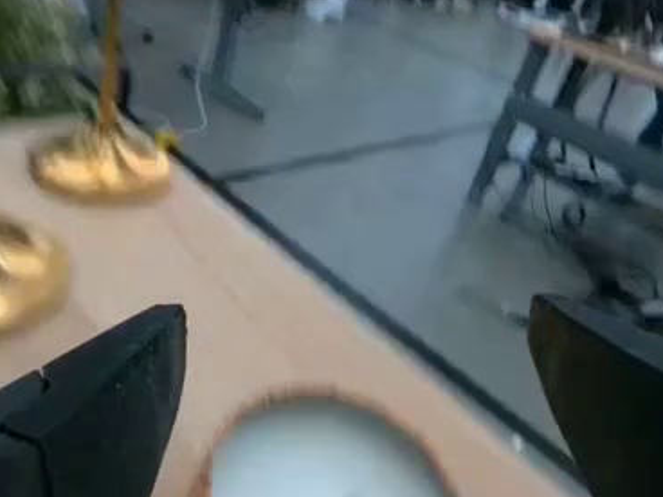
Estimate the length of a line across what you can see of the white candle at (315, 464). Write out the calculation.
Real span: about 5.6 cm
Edge pixels: (204, 464), (440, 464)
Apparent span = 440 - 204 = 236 px
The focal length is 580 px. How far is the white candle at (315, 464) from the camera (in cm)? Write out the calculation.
Depth = focal length * real span / apparent span = 580 * 5.6 / 236 = 13.8 cm
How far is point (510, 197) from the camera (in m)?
3.000
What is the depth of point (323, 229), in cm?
229.2
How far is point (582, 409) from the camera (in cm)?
8.7
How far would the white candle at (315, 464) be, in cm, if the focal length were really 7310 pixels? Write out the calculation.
Depth = focal length * real span / apparent span = 7310 * 5.6 / 236 = 173.5 cm
